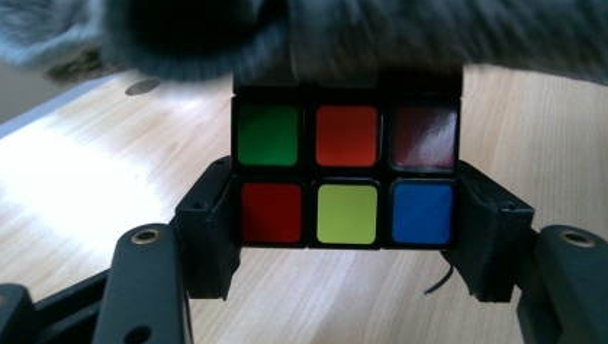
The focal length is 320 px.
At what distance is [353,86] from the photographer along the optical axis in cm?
8.2

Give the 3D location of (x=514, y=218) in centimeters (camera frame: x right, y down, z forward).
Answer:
(4.6, 1.0, 6.9)

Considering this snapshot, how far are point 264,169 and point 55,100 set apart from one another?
5.534ft

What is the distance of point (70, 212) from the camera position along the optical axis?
0.258 metres

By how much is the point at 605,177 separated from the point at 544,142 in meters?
0.043

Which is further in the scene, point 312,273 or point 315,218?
point 312,273

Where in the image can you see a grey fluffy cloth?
(434, 32)

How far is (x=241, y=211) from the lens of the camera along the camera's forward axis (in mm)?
87

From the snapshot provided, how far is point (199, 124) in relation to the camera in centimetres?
33.1

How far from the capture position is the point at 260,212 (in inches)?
3.41

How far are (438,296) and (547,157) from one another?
14.0 cm

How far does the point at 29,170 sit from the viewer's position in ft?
1.038

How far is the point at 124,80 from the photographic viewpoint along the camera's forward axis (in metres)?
0.461

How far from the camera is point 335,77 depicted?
8.1 centimetres

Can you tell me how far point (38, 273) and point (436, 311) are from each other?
258mm

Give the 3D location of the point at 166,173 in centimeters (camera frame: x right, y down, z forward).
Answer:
(-12.2, 0.1, 27.8)

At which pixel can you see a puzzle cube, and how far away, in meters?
[346, 174], 0.085 meters

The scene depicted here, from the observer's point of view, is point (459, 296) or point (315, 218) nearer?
point (315, 218)

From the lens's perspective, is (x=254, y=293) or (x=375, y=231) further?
(x=254, y=293)
